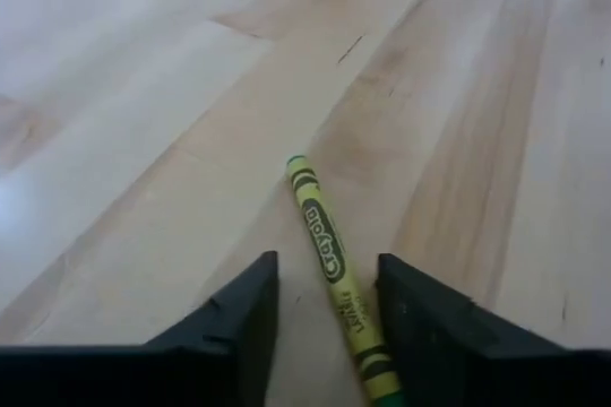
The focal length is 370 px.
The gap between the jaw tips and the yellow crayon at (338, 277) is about 1.0 cm.
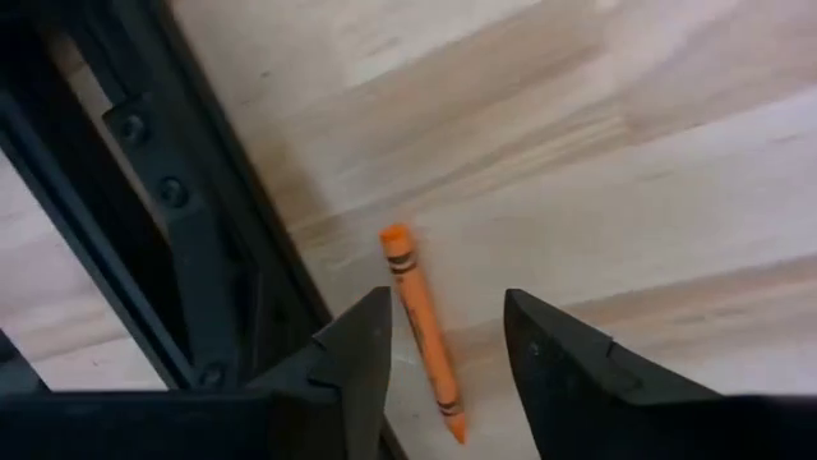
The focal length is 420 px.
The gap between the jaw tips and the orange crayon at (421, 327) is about 3.6 cm.
